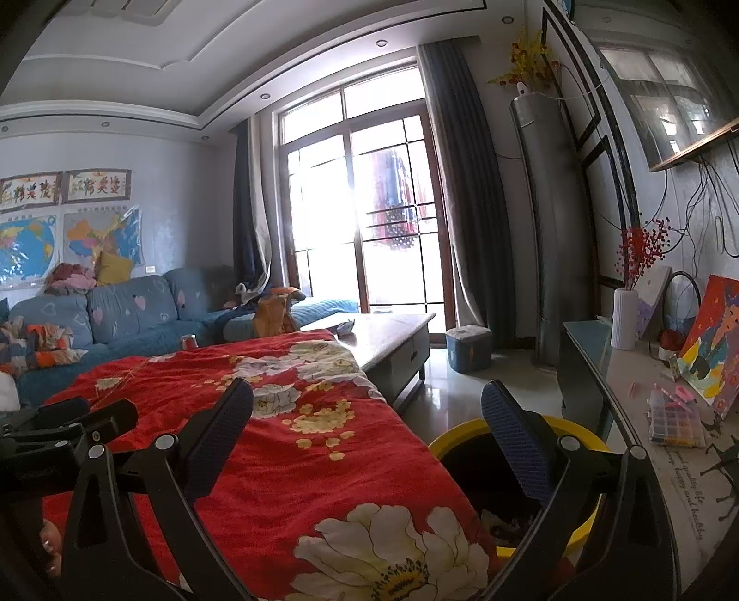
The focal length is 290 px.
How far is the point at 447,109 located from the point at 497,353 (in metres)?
1.869

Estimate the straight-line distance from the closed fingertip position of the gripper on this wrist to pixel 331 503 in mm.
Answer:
148

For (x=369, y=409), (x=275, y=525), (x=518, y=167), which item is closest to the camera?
(x=275, y=525)

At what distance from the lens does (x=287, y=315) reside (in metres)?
1.206

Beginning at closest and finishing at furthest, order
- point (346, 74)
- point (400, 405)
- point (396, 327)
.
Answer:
1. point (400, 405)
2. point (396, 327)
3. point (346, 74)

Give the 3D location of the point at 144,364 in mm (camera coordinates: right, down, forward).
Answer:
(-660, 178, 636)

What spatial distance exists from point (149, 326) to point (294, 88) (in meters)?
2.739

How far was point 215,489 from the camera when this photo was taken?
0.686ft

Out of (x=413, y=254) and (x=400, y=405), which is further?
(x=413, y=254)

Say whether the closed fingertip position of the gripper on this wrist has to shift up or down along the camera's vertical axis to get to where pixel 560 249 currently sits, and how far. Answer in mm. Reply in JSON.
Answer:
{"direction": "up", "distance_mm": 360}

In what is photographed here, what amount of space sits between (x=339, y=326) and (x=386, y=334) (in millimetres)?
248

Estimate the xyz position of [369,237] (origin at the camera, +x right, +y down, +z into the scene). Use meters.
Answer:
(0.019, -0.622, 2.598)

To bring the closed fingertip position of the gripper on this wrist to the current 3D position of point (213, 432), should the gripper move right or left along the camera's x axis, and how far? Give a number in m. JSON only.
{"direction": "left", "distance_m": 0.052}

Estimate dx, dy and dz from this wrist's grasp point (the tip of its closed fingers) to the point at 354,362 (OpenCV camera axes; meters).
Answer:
(-0.027, 0.078, 0.427)

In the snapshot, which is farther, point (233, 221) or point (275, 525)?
point (233, 221)

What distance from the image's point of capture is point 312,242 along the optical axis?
9.332ft

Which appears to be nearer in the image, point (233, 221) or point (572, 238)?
point (572, 238)

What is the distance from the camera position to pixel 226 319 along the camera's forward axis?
6.921 ft

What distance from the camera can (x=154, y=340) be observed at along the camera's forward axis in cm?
165.8

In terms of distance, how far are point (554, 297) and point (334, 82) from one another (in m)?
2.727

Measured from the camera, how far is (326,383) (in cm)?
44.0

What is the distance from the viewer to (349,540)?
0.156 meters

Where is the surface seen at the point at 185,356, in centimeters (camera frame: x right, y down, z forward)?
(-51.8, 14.9, 68.1)

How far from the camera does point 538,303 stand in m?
1.597

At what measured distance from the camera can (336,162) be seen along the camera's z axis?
256.3 centimetres

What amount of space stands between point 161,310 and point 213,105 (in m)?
2.268

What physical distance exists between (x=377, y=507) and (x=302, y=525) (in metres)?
0.062
